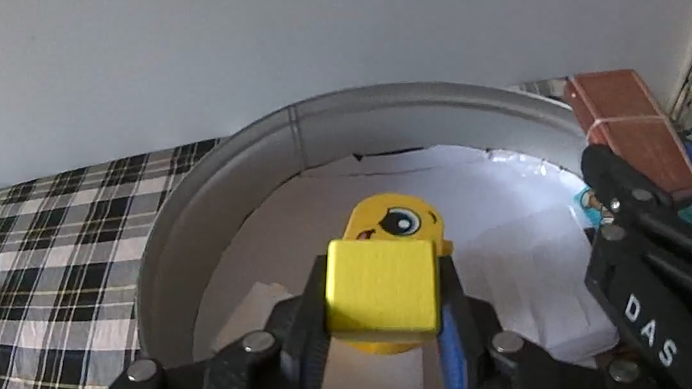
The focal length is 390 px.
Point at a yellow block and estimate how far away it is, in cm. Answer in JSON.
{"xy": [381, 285], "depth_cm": 9.5}
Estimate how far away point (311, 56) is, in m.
0.314
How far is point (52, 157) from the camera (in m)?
0.278
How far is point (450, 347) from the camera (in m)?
0.080
